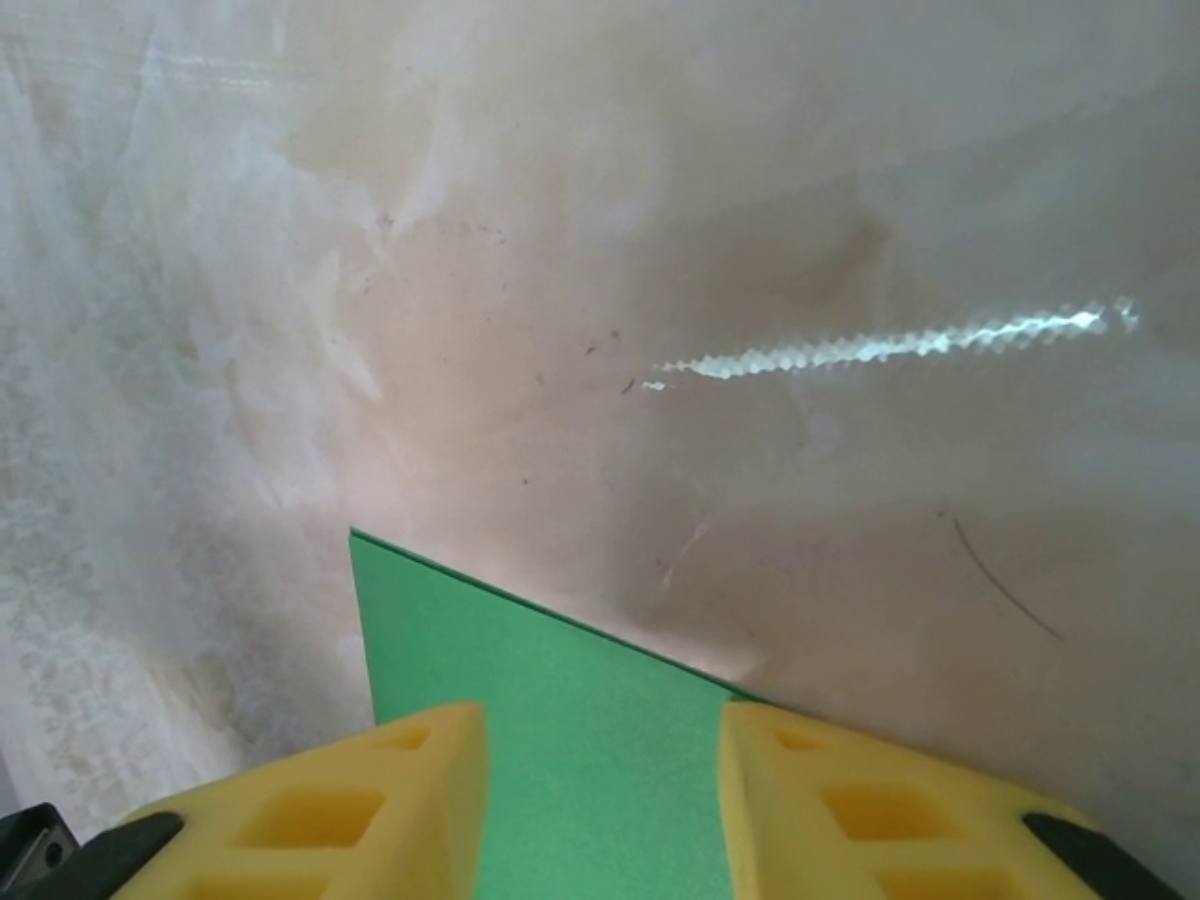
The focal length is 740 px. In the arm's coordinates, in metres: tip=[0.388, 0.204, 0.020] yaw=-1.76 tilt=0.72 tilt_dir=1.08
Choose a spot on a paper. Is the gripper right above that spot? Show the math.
Paper: pixel (563, 722)
Where the gripper would land: (641, 709)
Offset right in the image ≈ -0.015 m
Offset up in the image ≈ -0.008 m
Image right, in the arm's axes = (cos(yaw), sin(yaw)) = (cos(-1.76), sin(-1.76)) = (-0.188, -0.982)
Image up, in the arm's axes = (-sin(yaw), cos(yaw)) = (0.982, -0.188)
Move = offset right × image right + offset up × image up = -0.015 × (-0.188, -0.982) + (-0.008) × (0.982, -0.188) = (-0.005, 0.016) m
Goal = tip + move = (0.388, 0.204) + (-0.005, 0.016) = (0.383, 0.220) m
Length of the move = √((-0.005)² + 0.016²) = 0.017 m
Lined up (within 0.02 m)? 0.017 < 0.02, so yes
